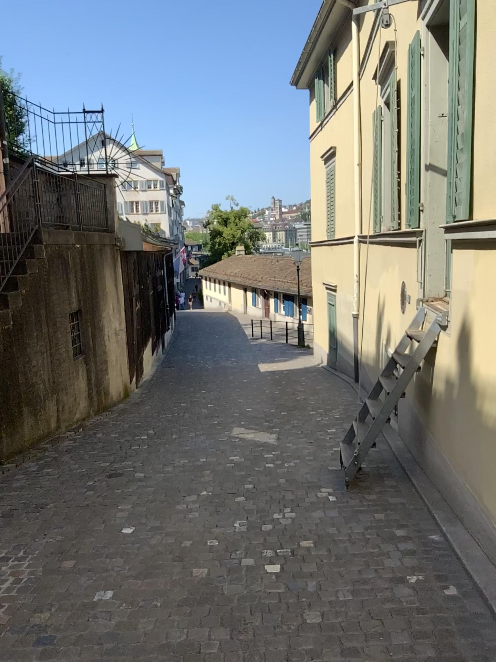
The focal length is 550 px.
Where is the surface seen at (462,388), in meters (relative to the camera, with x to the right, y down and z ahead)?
(1.36, 0.38, 3.52)

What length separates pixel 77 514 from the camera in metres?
4.25

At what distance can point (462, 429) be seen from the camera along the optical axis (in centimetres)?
352

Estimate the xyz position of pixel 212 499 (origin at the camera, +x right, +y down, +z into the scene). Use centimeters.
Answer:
(-30, 135, 438)

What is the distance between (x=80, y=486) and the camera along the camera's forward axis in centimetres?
496

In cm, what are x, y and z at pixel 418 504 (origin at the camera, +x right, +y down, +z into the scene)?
(122, 126, 398)

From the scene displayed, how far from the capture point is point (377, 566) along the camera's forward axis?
3.08 meters

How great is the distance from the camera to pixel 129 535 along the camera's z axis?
12.3 ft

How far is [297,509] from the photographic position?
4.05 metres

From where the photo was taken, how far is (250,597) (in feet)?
9.31

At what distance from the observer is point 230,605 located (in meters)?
2.77

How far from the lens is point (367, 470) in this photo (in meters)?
4.80

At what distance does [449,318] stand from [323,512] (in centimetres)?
164

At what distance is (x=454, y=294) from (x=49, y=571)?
3.12 m

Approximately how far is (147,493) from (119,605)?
69.9 inches

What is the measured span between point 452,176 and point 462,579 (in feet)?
7.82
